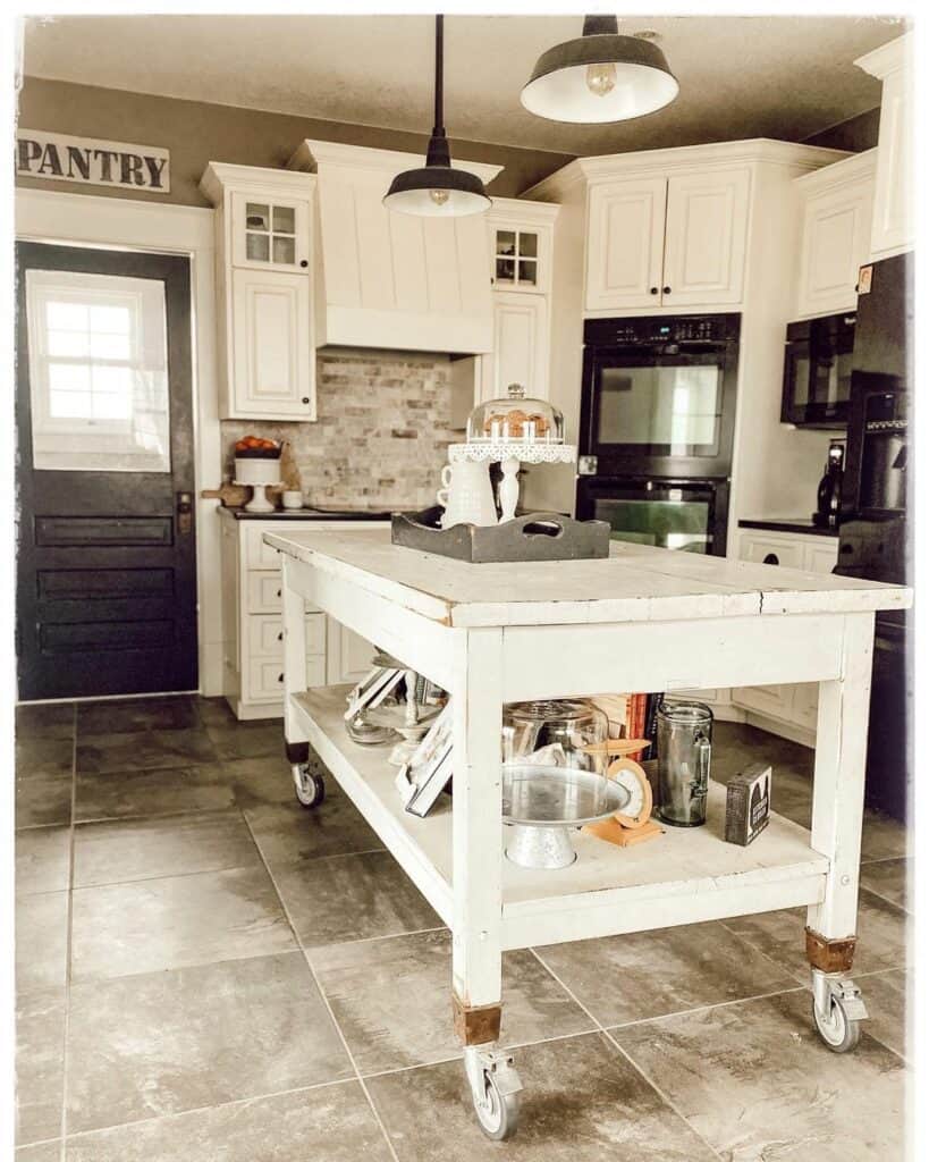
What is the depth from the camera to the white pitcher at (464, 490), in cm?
235.0
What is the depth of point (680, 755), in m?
1.932
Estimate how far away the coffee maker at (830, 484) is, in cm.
406.2
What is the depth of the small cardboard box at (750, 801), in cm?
180.5
